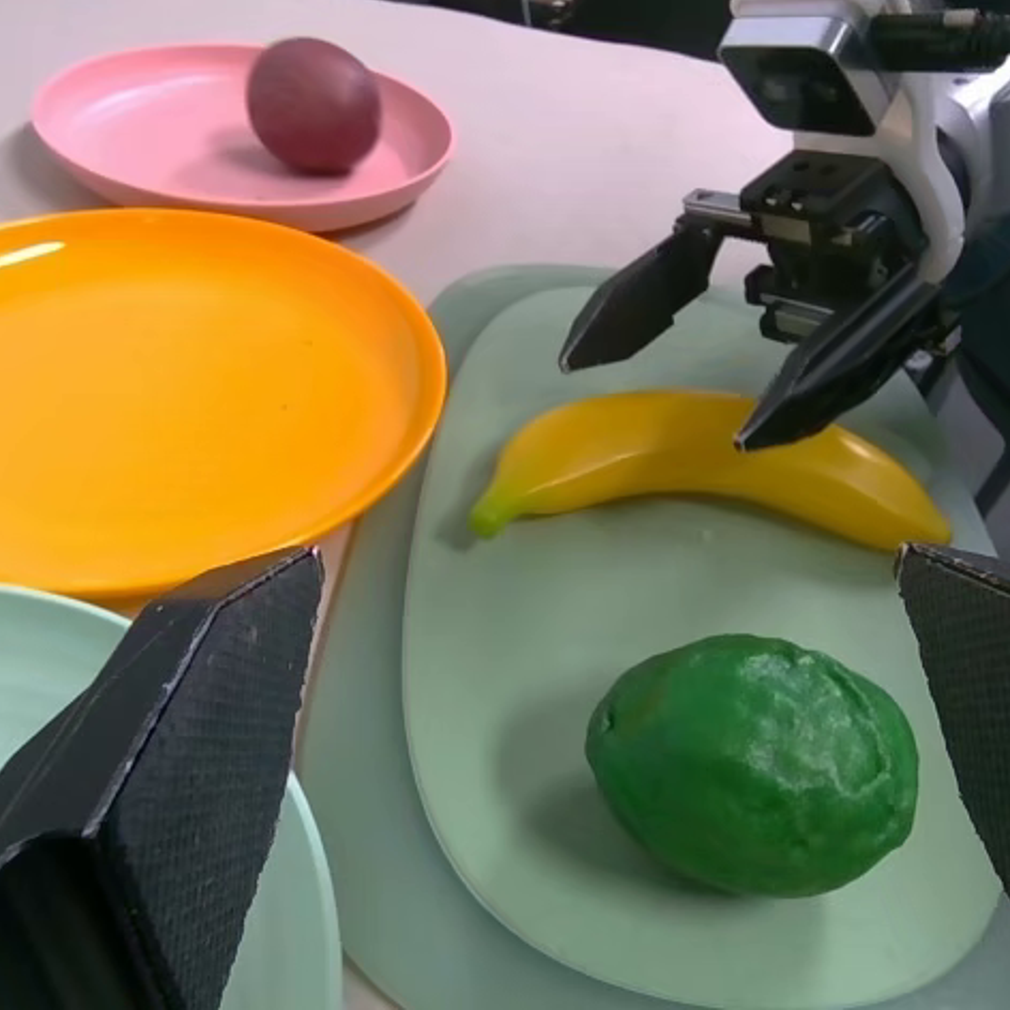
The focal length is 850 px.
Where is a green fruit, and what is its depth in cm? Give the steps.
Position in the image: (756, 762)
Edges: (591, 766), (916, 766)
Apparent size = 916 - 591 = 325 px
Physical size ≈ 6.8 cm
Distance = focal length × physical size / apparent size = 850 × 6.8 / 325 = 17.8 cm
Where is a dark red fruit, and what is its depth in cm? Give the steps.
Position in the image: (313, 99)
Edges: (249, 105), (379, 105)
Apparent size = 379 - 249 = 130 px
Physical size ≈ 6.2 cm
Distance = focal length × physical size / apparent size = 850 × 6.2 / 130 = 40.5 cm
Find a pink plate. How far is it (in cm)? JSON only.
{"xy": [146, 123], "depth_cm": 42.3}
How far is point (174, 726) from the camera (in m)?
0.065
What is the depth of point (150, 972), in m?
0.062
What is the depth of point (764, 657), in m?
0.179
